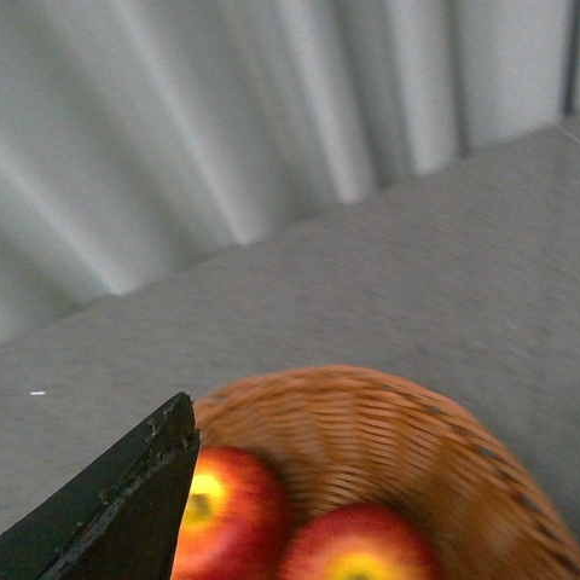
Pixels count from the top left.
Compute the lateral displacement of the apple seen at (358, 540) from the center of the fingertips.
Left: 0.2 centimeters
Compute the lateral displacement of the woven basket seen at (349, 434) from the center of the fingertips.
Left: 0.5 centimeters
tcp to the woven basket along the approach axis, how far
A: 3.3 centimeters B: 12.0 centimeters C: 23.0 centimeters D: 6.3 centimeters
B: 12.0 centimeters
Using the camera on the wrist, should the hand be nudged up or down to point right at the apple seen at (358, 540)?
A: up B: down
B: down
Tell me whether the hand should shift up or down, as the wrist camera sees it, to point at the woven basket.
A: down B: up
A: down
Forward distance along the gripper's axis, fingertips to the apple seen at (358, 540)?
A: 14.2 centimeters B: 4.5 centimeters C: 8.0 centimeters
B: 4.5 centimeters
